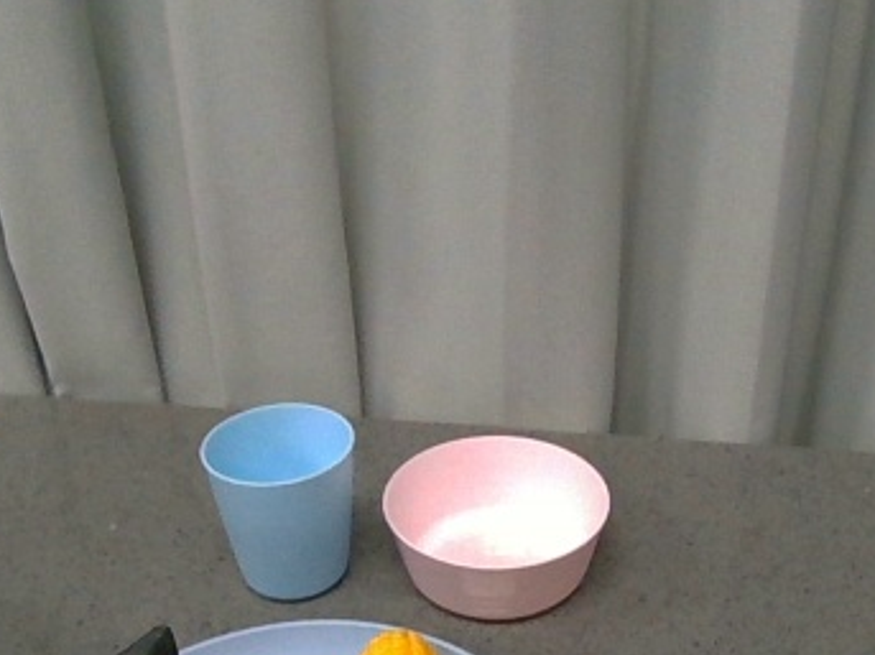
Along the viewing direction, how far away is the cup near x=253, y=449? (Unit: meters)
Around 0.54 m.
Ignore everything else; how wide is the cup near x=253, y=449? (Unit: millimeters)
66 mm wide.
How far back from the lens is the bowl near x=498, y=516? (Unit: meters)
Looks like 0.59 m.
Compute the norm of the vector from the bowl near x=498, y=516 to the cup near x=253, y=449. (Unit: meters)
The distance is about 0.14 m.
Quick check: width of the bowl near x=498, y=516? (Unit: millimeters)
Around 114 mm across.
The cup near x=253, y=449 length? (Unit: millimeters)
Roughly 103 mm at its longest.
